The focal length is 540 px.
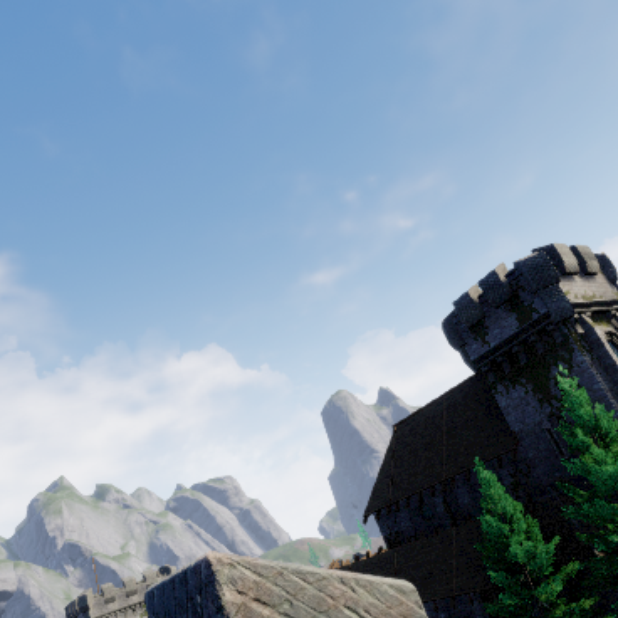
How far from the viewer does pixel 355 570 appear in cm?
4026

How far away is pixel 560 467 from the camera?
28829 millimetres

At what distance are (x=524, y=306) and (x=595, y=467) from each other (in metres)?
10.8

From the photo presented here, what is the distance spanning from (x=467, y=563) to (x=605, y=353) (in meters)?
13.9

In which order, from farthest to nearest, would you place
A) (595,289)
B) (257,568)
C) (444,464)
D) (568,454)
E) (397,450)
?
(397,450) > (444,464) > (595,289) > (568,454) > (257,568)

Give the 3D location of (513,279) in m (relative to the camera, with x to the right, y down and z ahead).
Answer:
(11.06, -1.47, 29.92)

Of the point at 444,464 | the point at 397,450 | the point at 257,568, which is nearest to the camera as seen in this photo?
the point at 257,568

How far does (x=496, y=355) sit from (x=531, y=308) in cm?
351

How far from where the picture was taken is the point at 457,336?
33.0m

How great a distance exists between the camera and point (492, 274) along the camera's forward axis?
30445 mm

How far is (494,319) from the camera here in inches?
1222

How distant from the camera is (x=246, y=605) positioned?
8.82 feet

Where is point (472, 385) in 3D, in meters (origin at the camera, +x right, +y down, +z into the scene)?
(10.87, 5.27, 36.38)

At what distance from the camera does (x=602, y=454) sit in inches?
820

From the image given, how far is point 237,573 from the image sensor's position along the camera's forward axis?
9.03 ft

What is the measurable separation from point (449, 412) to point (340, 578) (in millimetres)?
36116

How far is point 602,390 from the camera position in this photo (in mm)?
26994

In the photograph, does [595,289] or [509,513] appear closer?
[509,513]

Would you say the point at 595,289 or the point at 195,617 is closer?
the point at 195,617

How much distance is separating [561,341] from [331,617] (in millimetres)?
28657

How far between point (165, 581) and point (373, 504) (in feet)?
131

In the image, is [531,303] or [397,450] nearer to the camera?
[531,303]

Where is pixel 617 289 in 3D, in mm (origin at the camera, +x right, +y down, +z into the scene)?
(17707, -971, 31914)
